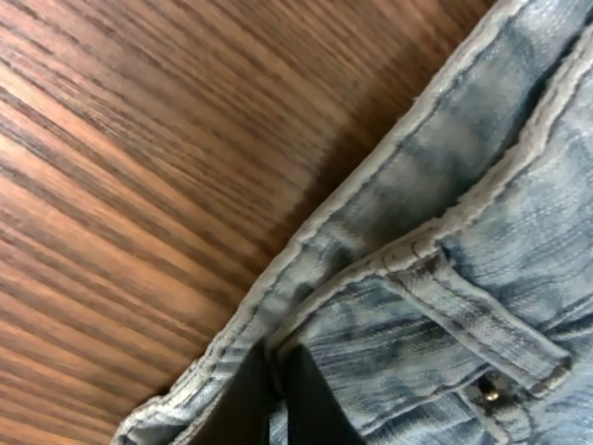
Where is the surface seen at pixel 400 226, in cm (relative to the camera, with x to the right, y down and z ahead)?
(2.1, 0.1, 8.1)

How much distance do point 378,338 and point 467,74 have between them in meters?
0.056

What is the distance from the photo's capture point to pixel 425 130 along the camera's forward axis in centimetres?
7.2

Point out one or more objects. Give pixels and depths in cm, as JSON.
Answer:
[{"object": "waistband", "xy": [405, 267], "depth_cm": 8.0}]

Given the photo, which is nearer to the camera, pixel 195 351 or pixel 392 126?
pixel 392 126

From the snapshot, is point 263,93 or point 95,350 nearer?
point 263,93

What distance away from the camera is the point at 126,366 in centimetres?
9.8

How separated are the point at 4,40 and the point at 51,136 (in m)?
0.015

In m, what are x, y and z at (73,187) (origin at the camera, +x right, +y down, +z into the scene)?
(-0.041, -0.006, 0.071)

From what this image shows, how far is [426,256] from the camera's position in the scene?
7.8 cm

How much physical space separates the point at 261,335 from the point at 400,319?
3.1 centimetres

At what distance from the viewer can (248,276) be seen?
89 millimetres

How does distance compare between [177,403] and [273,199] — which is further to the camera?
[177,403]

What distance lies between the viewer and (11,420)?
102mm

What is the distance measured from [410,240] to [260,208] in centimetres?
3.1

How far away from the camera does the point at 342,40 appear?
0.066 metres

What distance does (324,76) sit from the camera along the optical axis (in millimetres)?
68

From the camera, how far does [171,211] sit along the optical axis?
3.04 inches
